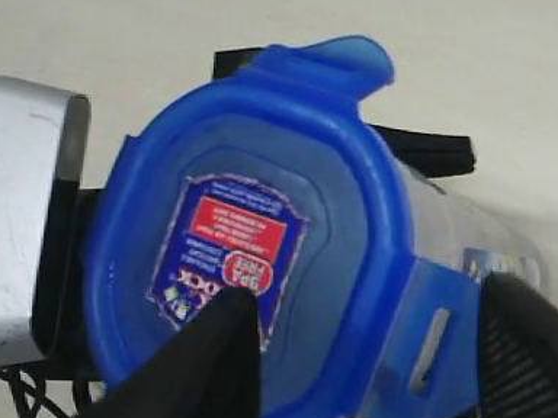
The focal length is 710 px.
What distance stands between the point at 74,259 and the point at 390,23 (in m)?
0.232

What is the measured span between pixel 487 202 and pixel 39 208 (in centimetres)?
20.6

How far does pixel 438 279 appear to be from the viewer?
135 mm

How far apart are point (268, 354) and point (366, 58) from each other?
0.214ft

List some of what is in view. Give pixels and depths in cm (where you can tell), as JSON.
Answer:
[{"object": "container", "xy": [478, 243]}, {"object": "lid", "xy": [313, 180], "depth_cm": 14.5}]

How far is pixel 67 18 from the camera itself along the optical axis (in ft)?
1.658

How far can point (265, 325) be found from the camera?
0.478 feet

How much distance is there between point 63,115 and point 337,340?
100mm

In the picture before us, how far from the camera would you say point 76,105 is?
0.653 ft

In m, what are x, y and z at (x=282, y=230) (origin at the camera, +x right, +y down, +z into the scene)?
(0.001, 0.004, 0.147)

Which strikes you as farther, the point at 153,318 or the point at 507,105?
the point at 507,105

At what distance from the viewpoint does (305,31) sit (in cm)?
39.7

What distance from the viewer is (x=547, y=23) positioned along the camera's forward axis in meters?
0.326

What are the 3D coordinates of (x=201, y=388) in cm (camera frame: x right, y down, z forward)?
(-0.9, 2.0, 8.4)

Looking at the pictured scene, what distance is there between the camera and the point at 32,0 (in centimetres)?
52.9

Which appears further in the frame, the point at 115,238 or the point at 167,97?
the point at 167,97

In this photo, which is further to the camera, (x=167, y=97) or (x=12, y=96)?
(x=167, y=97)

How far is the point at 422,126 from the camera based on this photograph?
1.144 feet
